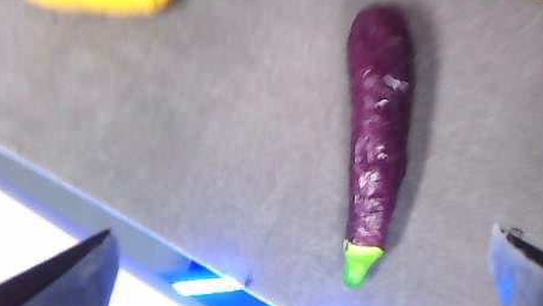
1. alignment move for the eggplant at (380, 39)? (Unit: m) Tell me briefly.
I'd say 0.040 m right and 0.013 m up.
2. Distance from the jaw tips to the eggplant at (380, 39) along the approach axis? (Unit: m) Tell me briefly.
0.196 m or so.
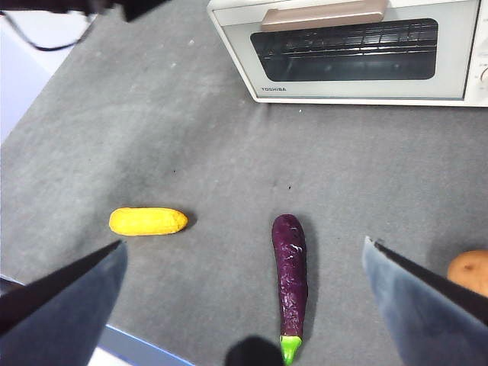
3. alignment move for the brown potato at (468, 268)? (Unit: m) Tell me briefly.
I'd say 0.204 m right and 0.119 m down.
4. Distance from the jaw tips to the eggplant at (287, 232) along the approach axis? (Unit: m) Tell me briefly.
0.250 m or so.
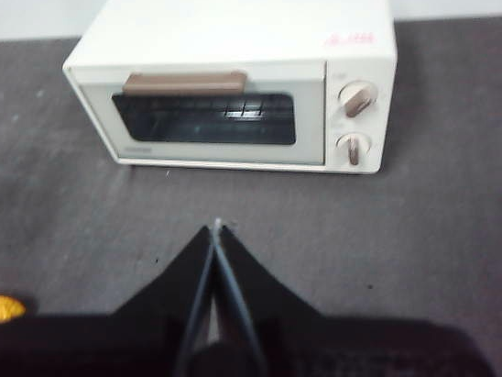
5. Distance from the jaw tips to the handle at (195, 83) along the approach axis? (Unit: m) Tell me briefly.
0.308 m or so.
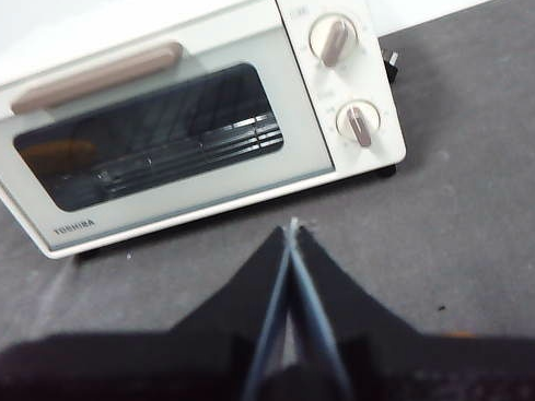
6. Distance from the jaw tips to the handle at (54, 94) along the approach axis? (Unit: m) Tell me briefly.
0.238 m or so.
